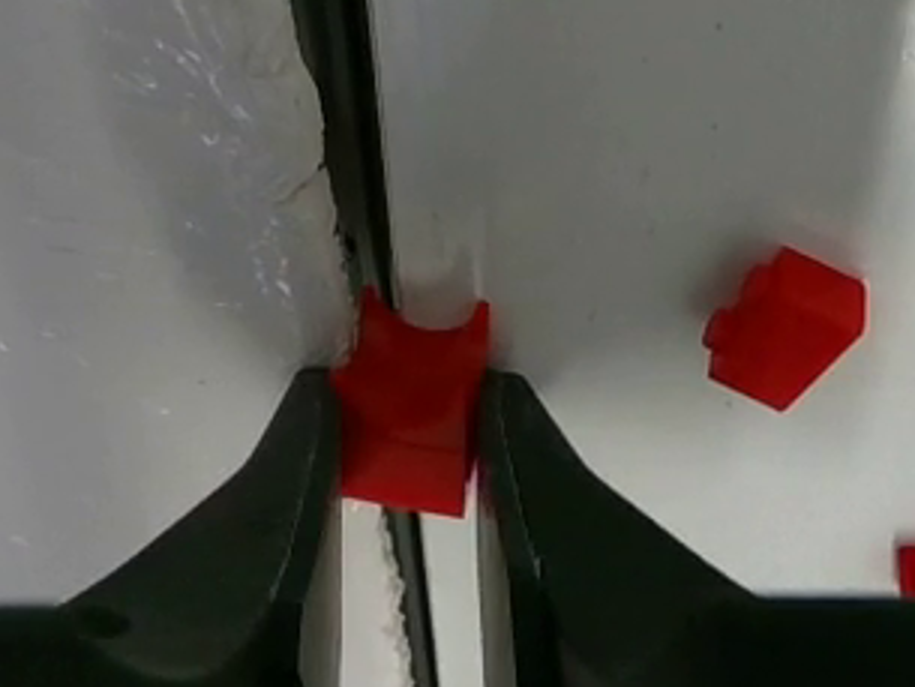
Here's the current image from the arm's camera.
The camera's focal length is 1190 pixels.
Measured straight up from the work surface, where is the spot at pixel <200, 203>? Its height is 0.0 inches.
